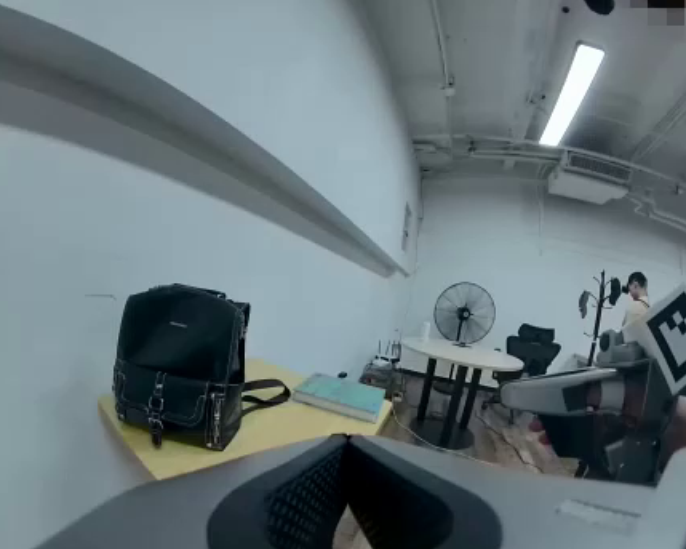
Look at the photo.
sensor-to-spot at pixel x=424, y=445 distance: 1.452 m
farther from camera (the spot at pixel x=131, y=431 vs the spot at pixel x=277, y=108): the spot at pixel x=277, y=108
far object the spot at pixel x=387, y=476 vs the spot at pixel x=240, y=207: the spot at pixel x=240, y=207
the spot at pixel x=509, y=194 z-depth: 2.878 m
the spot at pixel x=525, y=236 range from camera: 2.696 m
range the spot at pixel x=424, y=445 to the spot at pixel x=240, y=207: 1.899 m
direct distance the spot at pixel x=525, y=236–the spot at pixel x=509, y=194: 0.613 m
